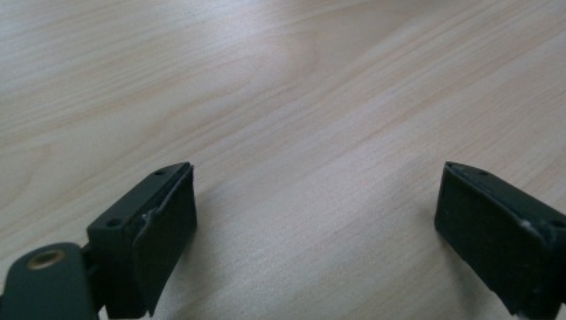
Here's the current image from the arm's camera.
Query: Find the depth of the spot at (376, 90).
(a) 0.283m
(b) 1.314m
(c) 0.131m
(d) 0.610m
Result: c
Query: how far between the spot at (376, 90) and the spot at (84, 18)
(a) 0.153m
(b) 0.074m
Result: a
Query: The spot at (84, 18) is how far from the camera?
(a) 0.154m
(b) 0.272m
Result: a
Query: Which sits closer to the camera, the spot at (525, 23) or the spot at (352, 308), in this frame?
(a) the spot at (352, 308)
(b) the spot at (525, 23)
Result: a
Query: Depth estimate for the spot at (319, 311), please.
(a) 0.163m
(b) 0.092m
(c) 0.051m
(d) 0.029m
Result: b
